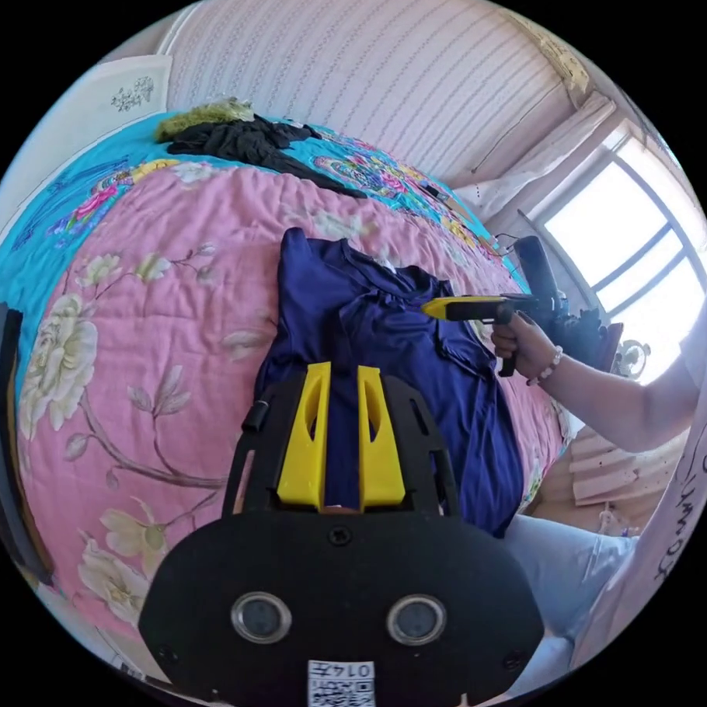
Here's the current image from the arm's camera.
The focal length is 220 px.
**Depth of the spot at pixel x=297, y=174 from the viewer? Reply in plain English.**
The spot at pixel x=297, y=174 sits 49.5 cm from the camera.

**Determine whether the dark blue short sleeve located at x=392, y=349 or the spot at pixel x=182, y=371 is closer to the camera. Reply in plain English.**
Of the dark blue short sleeve located at x=392, y=349 and the spot at pixel x=182, y=371, the shallower in depth is the spot at pixel x=182, y=371.

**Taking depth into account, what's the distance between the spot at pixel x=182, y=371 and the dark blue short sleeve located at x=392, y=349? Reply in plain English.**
Measured in 3D, the distance from the spot at pixel x=182, y=371 to the dark blue short sleeve located at x=392, y=349 is 28.0 cm.

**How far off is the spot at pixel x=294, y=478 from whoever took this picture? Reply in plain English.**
The depth of the spot at pixel x=294, y=478 is 6.2 cm.

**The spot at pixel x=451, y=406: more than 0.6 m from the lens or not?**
Nope.

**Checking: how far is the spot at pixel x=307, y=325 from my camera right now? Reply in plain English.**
In this image, the depth of the spot at pixel x=307, y=325 is roughly 28.0 cm.

